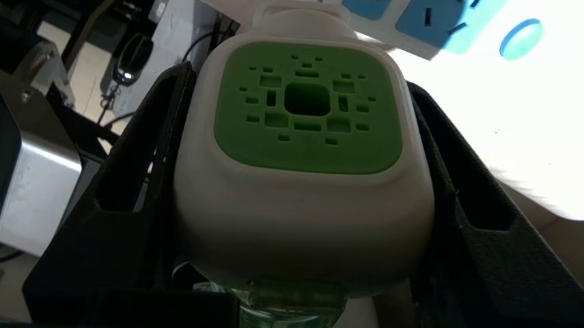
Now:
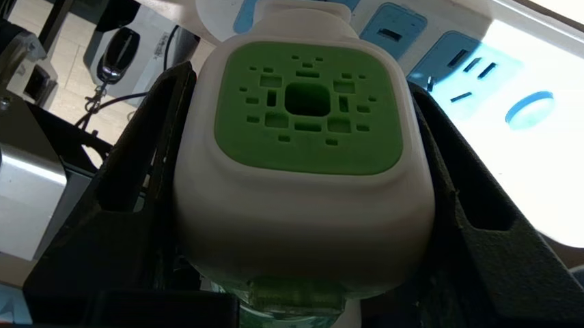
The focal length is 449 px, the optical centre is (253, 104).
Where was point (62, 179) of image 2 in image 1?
[77, 167]
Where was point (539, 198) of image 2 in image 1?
[540, 158]
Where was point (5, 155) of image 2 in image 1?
[24, 142]
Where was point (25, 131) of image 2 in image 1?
[44, 121]
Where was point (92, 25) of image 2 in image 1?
[108, 54]
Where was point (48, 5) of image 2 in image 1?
[68, 34]
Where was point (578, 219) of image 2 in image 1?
out of view
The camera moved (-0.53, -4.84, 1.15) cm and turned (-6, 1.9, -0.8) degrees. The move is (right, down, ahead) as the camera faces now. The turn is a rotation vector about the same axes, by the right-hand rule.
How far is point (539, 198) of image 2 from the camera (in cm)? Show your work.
In image 1: (540, 158)
Lens distortion: small
Corrected for the turn = (540, 158) rotated by (6, -1.9, 0.8) degrees = (517, 114)
Disparity in y = 114 − 198 = -84 px
Pixels from centre = 114 − 104 = 10 px
Depth = (focal length × move down − pixels from centre × move ahead) ÷ disparity = (449 × (-4.84) − 10 × 1.15) ÷ (-84) = (-2173.16 − 11.5) ÷ (-84) = -2184.66 ÷ (-84) = 26.0 cm
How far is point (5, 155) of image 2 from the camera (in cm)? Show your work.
In image 1: (24, 142)
Lens distortion: small
Corrected for the turn = (24, 142) rotated by (6, -1.9, 0.8) degrees = (5, 92)
Disparity in y = 92 − 155 = -63 px
Pixels from centre = 92 − 104 = -12 px
Depth = (focal length × move down − pixels from centre × move ahead) ÷ disparity = (449 × (-4.84) − (-12) × 1.15) ÷ (-63) = (-2173.16 − (-13.8)) ÷ (-63) = -2159.36 ÷ (-63) = 34.3 cm
